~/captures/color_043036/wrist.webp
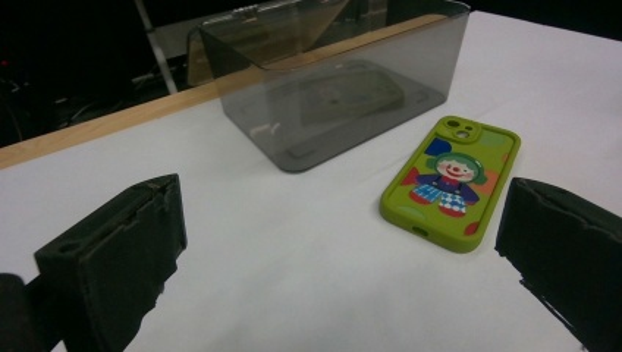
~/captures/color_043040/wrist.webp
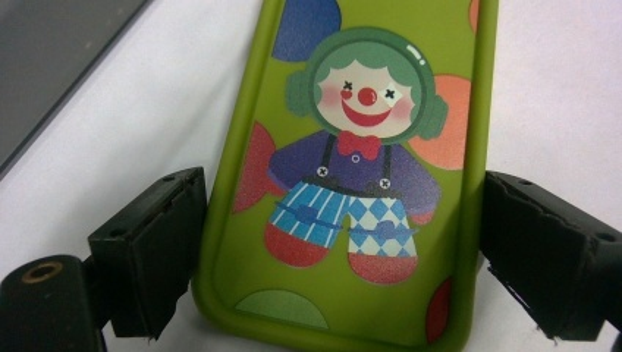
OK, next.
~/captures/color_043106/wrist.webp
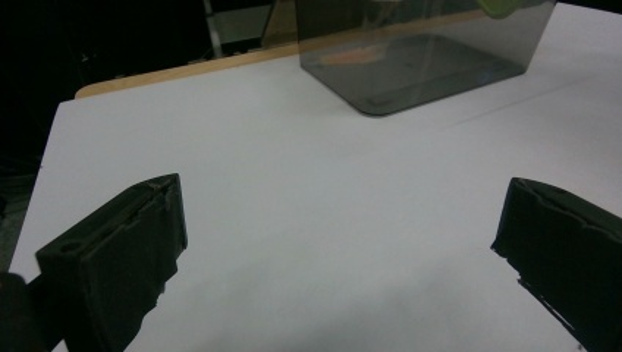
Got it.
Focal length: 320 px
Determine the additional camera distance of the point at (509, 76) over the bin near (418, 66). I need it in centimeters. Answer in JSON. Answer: {"estimate_cm": 7.2}
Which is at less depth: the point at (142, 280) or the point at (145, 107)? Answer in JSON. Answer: {"estimate": "point at (142, 280)"}
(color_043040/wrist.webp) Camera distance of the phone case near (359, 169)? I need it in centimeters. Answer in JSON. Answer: {"estimate_cm": 8.5}
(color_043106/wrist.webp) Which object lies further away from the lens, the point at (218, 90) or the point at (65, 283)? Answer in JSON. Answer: {"estimate": "point at (218, 90)"}
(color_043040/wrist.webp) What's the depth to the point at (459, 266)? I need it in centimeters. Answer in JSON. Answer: {"estimate_cm": 8.0}
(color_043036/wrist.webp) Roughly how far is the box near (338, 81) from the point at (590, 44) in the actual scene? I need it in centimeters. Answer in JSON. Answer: {"estimate_cm": 44.8}
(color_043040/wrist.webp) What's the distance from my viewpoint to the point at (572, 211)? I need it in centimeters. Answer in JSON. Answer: {"estimate_cm": 6.2}
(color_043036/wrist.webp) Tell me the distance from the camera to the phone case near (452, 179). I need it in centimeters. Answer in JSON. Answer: {"estimate_cm": 25.6}
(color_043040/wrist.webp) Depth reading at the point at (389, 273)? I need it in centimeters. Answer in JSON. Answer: {"estimate_cm": 7.9}
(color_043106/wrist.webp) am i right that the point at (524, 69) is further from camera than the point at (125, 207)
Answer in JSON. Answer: {"estimate": true}
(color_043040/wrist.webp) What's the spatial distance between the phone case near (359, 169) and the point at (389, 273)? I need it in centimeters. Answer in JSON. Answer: {"estimate_cm": 2.7}
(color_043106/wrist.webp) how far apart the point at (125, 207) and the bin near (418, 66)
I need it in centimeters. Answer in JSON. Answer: {"estimate_cm": 27.0}
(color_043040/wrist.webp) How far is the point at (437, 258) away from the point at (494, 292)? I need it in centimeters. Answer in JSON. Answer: {"estimate_cm": 3.1}
